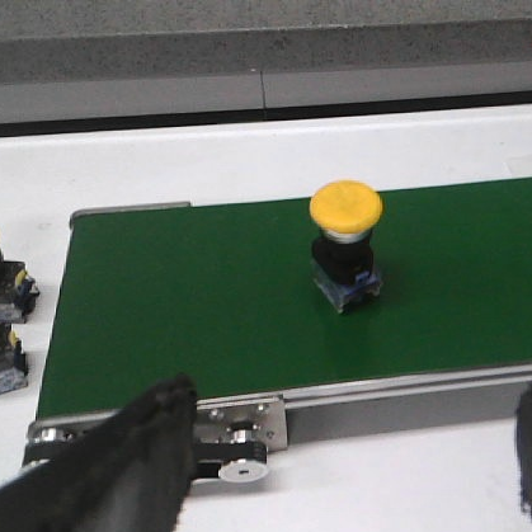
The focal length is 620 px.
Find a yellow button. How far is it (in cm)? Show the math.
Position in the image: (347, 206)
Edge pixels: (310, 206), (382, 206)
Span in the image = 382 − 310 = 72 px
Physical span ≈ 3.7 cm
Distance from the camera = focal length × physical span / span in the image = 620 × 3.7 / 72 = 31.9 cm
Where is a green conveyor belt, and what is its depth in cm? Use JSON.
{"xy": [507, 272], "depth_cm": 39.3}
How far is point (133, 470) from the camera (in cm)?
9.0
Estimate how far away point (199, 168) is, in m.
0.545
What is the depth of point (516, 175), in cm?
55.0
